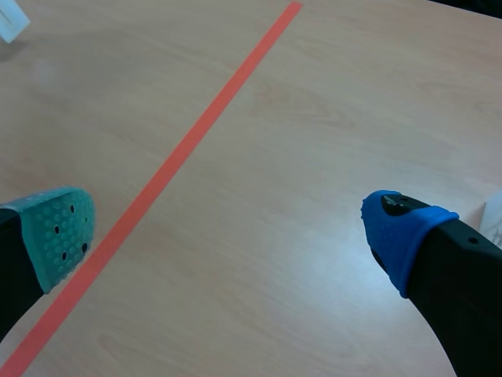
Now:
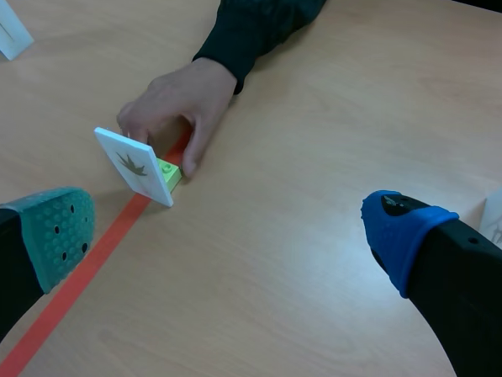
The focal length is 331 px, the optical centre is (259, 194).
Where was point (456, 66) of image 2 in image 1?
[454, 70]
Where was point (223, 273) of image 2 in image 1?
[222, 277]
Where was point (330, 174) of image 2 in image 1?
[329, 178]
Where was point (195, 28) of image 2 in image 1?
[195, 32]
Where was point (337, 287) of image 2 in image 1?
[336, 290]
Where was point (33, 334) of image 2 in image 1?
[33, 338]
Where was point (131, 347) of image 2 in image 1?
[131, 350]
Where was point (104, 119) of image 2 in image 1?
[105, 123]
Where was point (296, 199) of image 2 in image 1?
[295, 203]
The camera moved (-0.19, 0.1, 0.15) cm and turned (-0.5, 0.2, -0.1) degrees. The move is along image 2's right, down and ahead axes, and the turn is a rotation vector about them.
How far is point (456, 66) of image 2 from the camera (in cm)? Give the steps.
In image 1: (454, 70)
Lens distortion: small
Corrected for the turn = (454, 70) rotated by (0.5, -0.2, 0.1) degrees = (453, 67)
Disparity in x = 453 − 456 = -3 px, too small to triangulate
Depth by eye ≈ 44.6 cm
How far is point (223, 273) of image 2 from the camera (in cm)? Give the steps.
In image 1: (222, 277)
Lens distortion: small
Corrected for the turn = (222, 277) rotated by (0.5, -0.2, 0.1) degrees = (221, 274)
Disparity in x = 221 − 223 = -2 px, too small to triangulate
Depth by eye ≈ 31.9 cm
